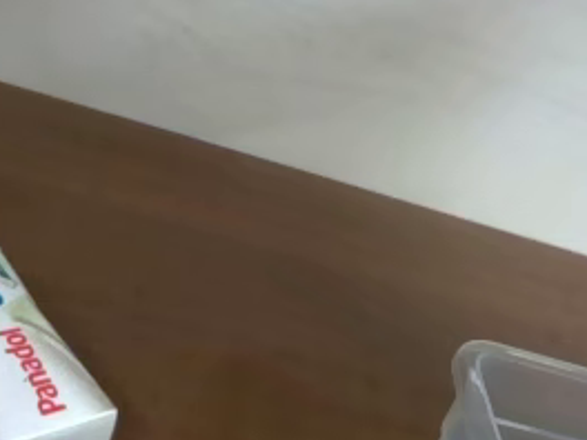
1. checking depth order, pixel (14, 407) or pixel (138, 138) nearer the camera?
Closer: pixel (14, 407)
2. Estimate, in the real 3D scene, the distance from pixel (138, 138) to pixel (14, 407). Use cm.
Best guess: 33.8 cm.
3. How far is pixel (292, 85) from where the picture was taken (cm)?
Depth: 60.0 cm.
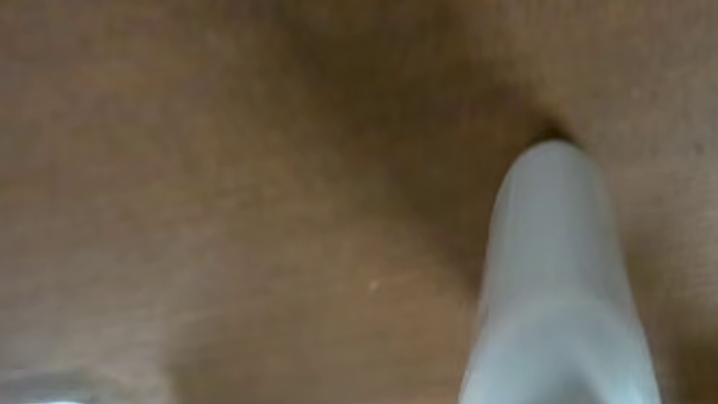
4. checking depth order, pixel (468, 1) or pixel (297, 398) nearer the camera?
Closer: pixel (468, 1)
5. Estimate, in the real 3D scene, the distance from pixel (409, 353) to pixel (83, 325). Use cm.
Best guess: 10.2 cm.
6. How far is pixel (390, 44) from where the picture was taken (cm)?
Depth: 17.9 cm.
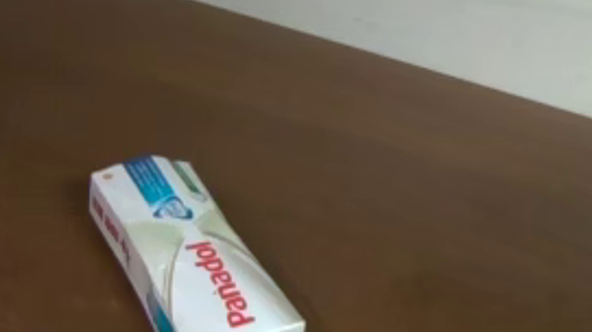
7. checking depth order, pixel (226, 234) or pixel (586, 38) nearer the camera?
Closer: pixel (226, 234)
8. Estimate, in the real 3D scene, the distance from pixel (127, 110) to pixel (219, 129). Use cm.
Best guess: 5.6 cm.
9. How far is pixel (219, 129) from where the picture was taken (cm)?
Depth: 46.4 cm.
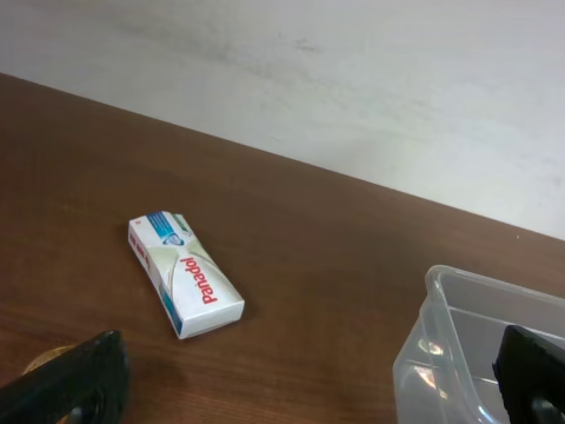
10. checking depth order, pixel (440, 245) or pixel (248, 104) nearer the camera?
Closer: pixel (440, 245)
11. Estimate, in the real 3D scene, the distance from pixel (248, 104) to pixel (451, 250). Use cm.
Best guess: 36.4 cm.
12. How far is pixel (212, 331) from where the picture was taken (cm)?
Depth: 29.9 cm.
